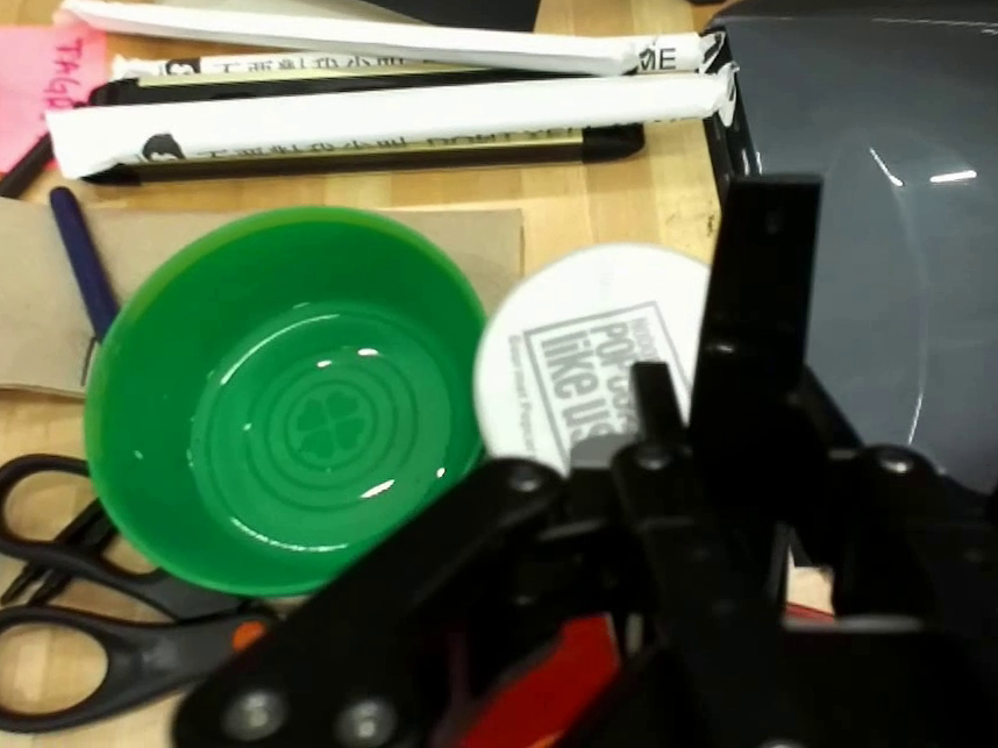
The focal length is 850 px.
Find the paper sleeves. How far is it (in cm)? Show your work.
Position in the image: (386, 122)
Opposite edges: (52, 145), (732, 80)
Span in pixels = √((732 − 52)² + (145 − 80)²) = 683 px
Real span ≈ 25.8 cm
Depth = focal length × real span / span in pixels = 850 × 25.8 / 683 = 32.1 cm
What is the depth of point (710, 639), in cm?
8.2
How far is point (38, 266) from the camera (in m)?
0.32
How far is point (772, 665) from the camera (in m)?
0.08
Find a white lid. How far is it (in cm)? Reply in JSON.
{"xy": [584, 334], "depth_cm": 22.1}
